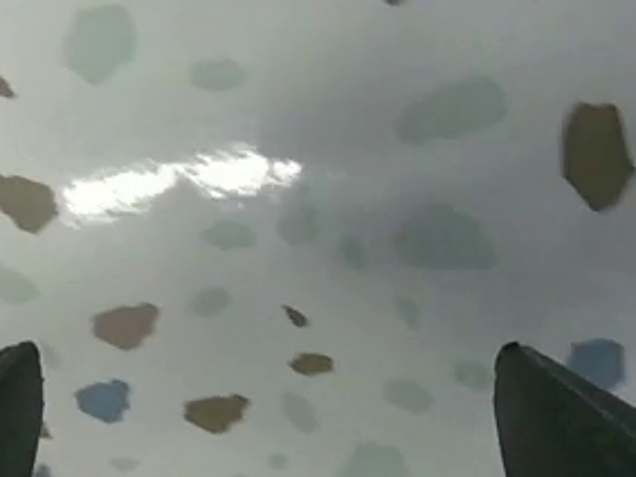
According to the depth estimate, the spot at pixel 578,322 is 18cm from the camera.
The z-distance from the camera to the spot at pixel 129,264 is 20cm.
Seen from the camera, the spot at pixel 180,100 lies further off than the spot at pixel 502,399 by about 3cm.
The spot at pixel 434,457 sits 20cm from the camera.
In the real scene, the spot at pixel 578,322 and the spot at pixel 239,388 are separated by 8cm, point to point.
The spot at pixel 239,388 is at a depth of 21cm.
